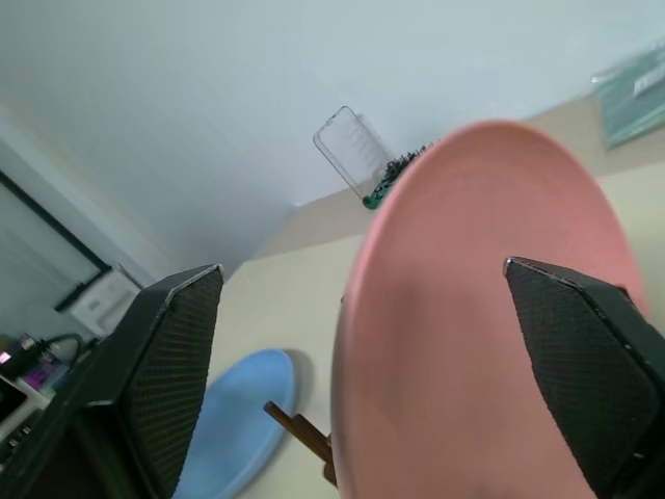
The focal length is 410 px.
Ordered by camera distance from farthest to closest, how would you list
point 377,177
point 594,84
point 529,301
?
point 377,177 > point 594,84 > point 529,301

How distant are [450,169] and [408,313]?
2.28 inches

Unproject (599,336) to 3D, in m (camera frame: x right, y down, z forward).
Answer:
(0.046, 0.014, 0.068)

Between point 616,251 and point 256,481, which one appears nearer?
point 616,251

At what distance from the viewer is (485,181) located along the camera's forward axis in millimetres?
154

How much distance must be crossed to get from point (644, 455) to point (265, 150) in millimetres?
928

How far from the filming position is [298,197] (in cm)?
98.7

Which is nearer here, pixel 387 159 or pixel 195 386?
pixel 195 386

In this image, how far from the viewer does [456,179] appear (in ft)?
0.472

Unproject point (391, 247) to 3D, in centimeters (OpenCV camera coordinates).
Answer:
(1.7, -0.1, 11.4)

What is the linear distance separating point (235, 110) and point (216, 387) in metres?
0.613

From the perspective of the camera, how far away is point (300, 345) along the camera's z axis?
52.2 centimetres

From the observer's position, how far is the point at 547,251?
179 mm

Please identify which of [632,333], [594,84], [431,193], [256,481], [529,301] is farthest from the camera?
[594,84]

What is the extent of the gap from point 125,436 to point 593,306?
0.254 feet

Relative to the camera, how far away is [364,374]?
0.098m

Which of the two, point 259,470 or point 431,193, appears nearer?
point 431,193

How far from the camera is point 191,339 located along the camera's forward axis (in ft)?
0.258

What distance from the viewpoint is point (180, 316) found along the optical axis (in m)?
0.074

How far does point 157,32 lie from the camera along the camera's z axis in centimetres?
84.7

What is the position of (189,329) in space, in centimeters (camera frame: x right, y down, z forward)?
(-2.6, 1.5, 7.8)

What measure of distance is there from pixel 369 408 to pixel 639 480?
0.169 ft
